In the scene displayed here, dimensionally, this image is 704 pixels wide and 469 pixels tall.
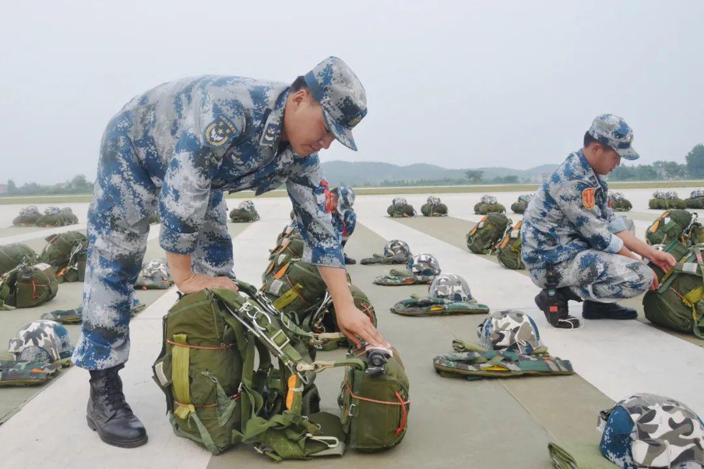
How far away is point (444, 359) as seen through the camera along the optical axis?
159 inches

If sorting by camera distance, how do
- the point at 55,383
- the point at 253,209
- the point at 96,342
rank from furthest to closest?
the point at 253,209 → the point at 55,383 → the point at 96,342

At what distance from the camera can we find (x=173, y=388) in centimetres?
290

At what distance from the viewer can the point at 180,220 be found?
2617mm

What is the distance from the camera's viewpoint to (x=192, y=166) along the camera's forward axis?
2.60 m

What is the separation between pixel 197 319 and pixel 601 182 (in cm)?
386

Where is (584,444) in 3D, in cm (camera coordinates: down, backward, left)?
(99, -279, -109)

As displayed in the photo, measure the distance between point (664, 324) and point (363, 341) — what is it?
3162 mm

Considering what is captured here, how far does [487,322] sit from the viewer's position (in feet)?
14.8

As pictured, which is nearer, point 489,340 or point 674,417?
point 674,417

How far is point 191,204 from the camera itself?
262 centimetres

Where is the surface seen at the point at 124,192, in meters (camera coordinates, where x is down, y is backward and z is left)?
(-0.21, -3.02, 1.15)

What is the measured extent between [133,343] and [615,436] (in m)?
3.63

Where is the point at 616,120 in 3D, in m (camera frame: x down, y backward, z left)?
(-0.94, -4.88, -2.17)

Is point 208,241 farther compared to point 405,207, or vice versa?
point 405,207

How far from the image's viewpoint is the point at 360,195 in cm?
3566

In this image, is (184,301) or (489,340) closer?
(184,301)

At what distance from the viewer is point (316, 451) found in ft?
9.37

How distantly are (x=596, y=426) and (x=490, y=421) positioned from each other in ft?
1.83

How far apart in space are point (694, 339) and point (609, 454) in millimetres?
2561

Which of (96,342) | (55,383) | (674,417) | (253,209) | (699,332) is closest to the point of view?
(674,417)

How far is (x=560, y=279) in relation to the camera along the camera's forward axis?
5184mm

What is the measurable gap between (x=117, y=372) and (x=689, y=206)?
59.2 feet
